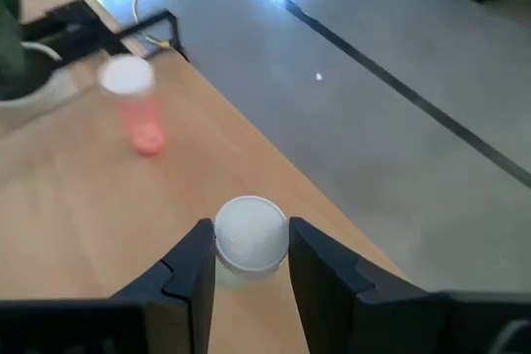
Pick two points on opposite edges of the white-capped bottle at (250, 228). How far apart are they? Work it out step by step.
Physical size ~ 2.8 cm
Opposite edges: (249, 195), (254, 280)
Size in the image = sqrt((254 - 249)**2 + (280 - 195)**2) = 85 px
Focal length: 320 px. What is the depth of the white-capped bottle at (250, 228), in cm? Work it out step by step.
Distance from the camera = focal length * physical size / size in the image = 320 * 2.8 / 85 = 10.5 cm
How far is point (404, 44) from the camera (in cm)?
171.5
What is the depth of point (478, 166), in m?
1.350
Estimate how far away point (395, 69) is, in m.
1.623
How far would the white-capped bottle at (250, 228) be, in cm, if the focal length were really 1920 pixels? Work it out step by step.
Distance from the camera = focal length * physical size / size in the image = 1920 * 2.8 / 85 = 63.2 cm
